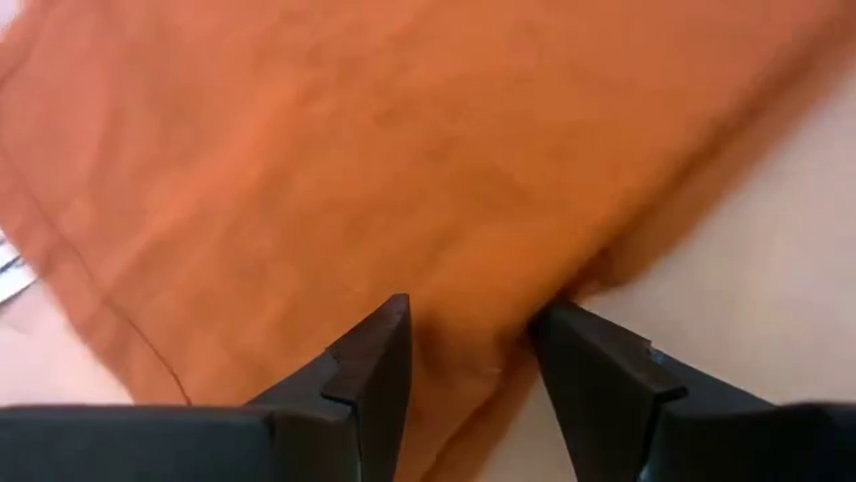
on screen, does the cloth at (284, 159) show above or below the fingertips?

above

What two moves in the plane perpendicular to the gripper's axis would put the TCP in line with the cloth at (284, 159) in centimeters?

5.3 to the left, then 3.6 up

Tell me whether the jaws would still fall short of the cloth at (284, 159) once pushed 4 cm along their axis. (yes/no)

no

